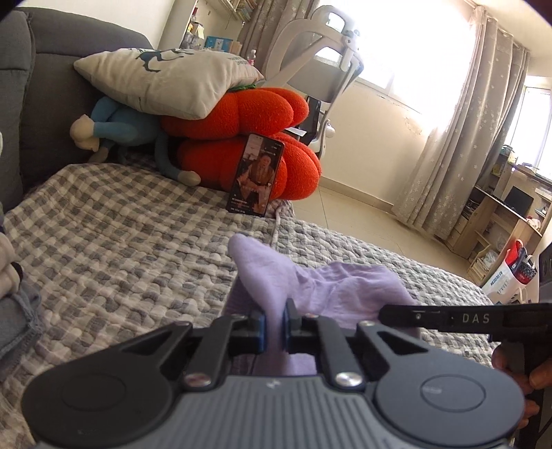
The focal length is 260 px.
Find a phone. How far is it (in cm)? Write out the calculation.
Location: (255, 176)
Edge pixels: (236, 171), (274, 182)
Size in the image = sqrt((274 - 236)^2 + (182 - 171)^2) = 40 px
Real size ≈ 7.6 cm
Distance from the camera = focal length * real size / size in the image = 260 * 7.6 / 40 = 49.4 cm
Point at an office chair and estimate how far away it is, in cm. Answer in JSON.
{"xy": [324, 68], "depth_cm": 90.1}
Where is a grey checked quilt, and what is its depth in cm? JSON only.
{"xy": [120, 249], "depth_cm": 30.6}
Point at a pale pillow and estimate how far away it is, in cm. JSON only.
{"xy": [166, 76], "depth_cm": 40.3}
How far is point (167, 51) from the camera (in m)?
0.45
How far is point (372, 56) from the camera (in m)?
1.75
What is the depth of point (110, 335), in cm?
20.2
